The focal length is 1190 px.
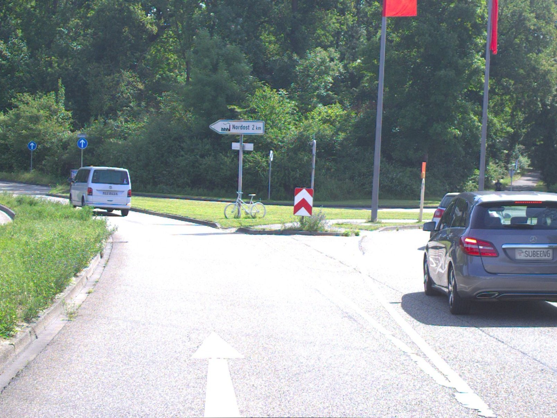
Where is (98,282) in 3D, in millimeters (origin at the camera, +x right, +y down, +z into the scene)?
(-2756, 1121, 18232)

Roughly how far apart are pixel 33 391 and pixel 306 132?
64.6 meters

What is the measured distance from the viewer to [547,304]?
44.3ft

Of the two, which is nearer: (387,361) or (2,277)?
(387,361)

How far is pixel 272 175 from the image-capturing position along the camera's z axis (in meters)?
73.0

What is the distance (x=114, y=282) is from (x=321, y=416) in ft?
34.6

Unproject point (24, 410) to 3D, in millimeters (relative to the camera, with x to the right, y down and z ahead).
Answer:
(-1742, 1372, 8181)

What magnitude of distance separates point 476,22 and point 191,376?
229 ft

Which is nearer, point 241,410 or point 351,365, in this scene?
point 241,410

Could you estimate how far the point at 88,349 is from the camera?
36.6ft

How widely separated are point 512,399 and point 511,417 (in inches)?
31.2

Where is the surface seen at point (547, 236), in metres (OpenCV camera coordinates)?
(3.06, 0.31, 13.57)

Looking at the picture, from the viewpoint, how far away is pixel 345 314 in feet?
48.7

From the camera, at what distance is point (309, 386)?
9202mm

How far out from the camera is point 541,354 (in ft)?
37.7

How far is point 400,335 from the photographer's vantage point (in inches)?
502

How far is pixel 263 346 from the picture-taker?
11.7 m

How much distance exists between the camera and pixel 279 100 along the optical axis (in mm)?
75300

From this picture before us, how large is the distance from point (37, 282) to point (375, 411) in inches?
249

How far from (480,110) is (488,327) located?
6262 centimetres

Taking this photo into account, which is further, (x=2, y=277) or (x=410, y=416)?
(x=2, y=277)

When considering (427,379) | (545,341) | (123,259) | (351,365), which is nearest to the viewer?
(427,379)

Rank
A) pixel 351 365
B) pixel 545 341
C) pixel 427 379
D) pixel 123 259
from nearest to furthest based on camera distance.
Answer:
pixel 427 379 < pixel 351 365 < pixel 545 341 < pixel 123 259
